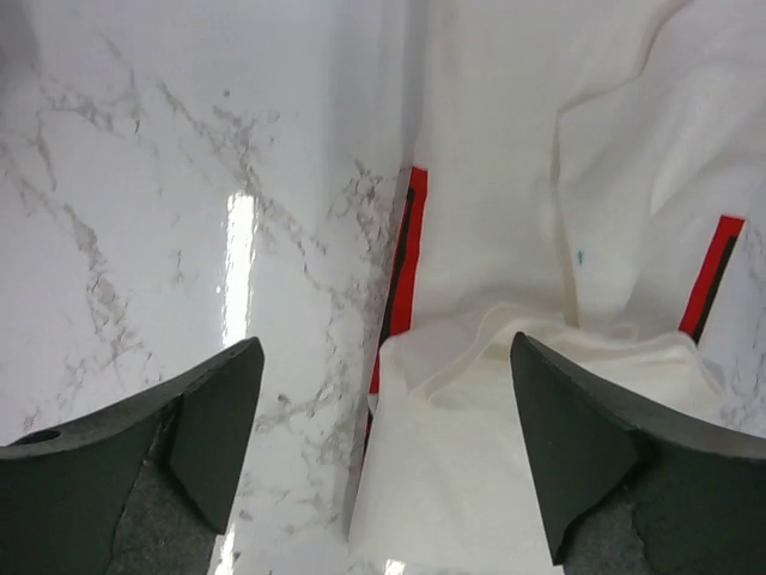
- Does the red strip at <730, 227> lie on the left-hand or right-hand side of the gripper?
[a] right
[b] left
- a
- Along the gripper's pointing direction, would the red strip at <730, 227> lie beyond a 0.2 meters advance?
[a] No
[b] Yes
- a
